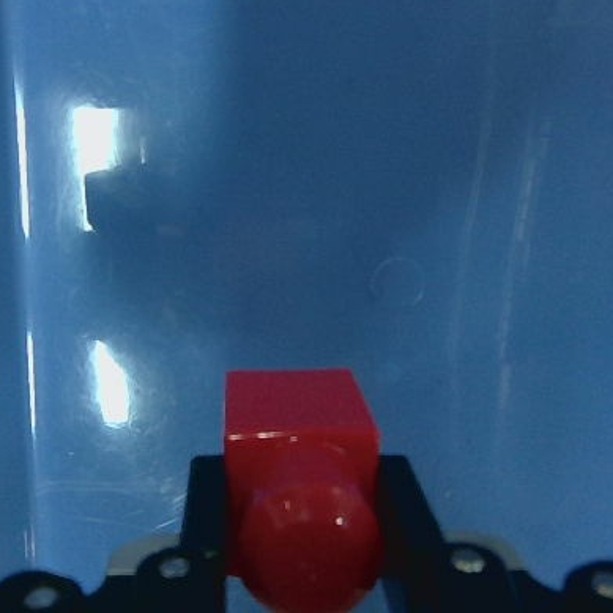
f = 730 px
> Could you tell me the side and height adjustment to line the gripper up with the knob-topped red block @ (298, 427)? Roughly is fine.
Left: 1 millimeter; up: 20 millimeters
> What distance is the knob-topped red block from the camera at? Roughly is fine.
Approximately 149 millimeters
